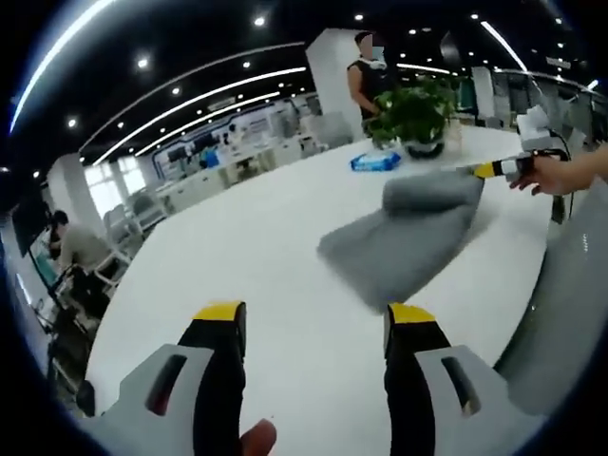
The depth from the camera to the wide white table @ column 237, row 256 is 414 millimetres.
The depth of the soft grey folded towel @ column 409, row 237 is 310 millimetres.
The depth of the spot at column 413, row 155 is 648 millimetres.
